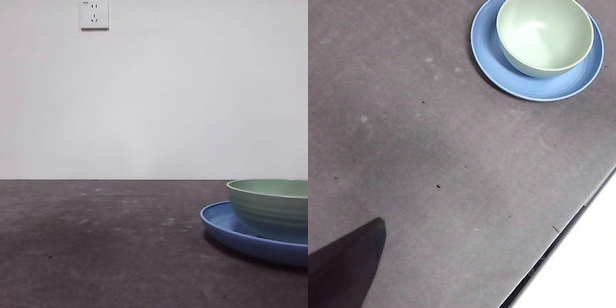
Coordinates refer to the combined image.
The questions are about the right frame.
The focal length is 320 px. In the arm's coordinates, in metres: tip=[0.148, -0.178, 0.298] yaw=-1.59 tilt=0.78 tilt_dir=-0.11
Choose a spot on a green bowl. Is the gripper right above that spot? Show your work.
Green bowl: pixel (545, 31)
Going straight down, the gripper lands at: (486, 268)
Error right in the picture ~ 0.085 m
Error up in the picture ~ 0.347 m
Picture right, in the arm's axes = (cos(yaw), sin(yaw)) = (cos(-1.59), sin(-1.59)) = (-0.019, -1.000)
Picture up, in the arm's axes = (-sin(yaw), cos(yaw)) = (1.000, -0.019)
Move = error right * picture right + error up * picture up = 0.085 * (-0.019, -1.000) + 0.347 * (1.000, -0.019) = (0.345, -0.092) m
Target = tip + move = (0.148, -0.178) + (0.345, -0.092) = (0.493, -0.270) m
Distance to move = sqrt(0.345**2 + (-0.092)**2) = 0.357 m
Lined up (within 0.02 m)? 0.357 >= 0.02, so no
